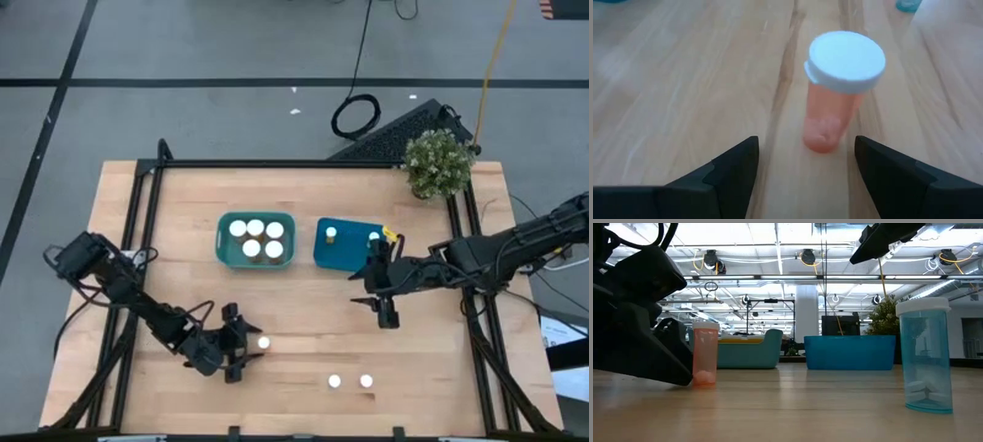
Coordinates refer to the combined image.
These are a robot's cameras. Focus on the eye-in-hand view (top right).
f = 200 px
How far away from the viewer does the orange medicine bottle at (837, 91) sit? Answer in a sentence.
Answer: The orange medicine bottle at (837, 91) lies at roughly 2.6 inches from the camera.
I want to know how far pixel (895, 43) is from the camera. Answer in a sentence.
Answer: From where the picture was taken, pixel (895, 43) is about 6.7 inches away.
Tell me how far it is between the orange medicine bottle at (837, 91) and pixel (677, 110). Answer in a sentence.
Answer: The segment joining the orange medicine bottle at (837, 91) and pixel (677, 110) has a length of 4.2 inches.
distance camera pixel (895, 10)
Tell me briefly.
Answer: Looking through the camera, pixel (895, 10) is about 7.9 inches away.
